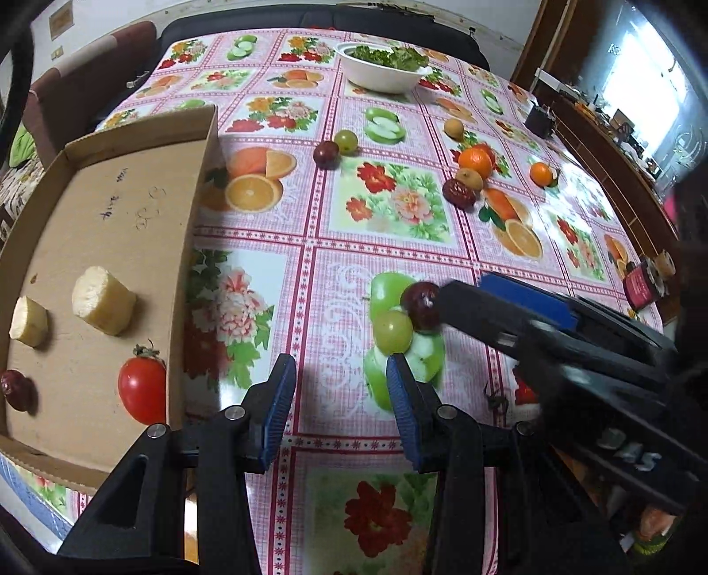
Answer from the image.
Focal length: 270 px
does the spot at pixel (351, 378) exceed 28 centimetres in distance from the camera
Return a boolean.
false
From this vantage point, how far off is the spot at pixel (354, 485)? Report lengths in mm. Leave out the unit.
110
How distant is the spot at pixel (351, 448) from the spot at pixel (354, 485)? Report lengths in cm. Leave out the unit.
2.1
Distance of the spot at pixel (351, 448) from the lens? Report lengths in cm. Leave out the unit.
12.0
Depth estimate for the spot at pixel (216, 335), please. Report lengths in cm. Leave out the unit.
13.9
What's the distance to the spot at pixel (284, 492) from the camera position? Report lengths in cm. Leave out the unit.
10.4
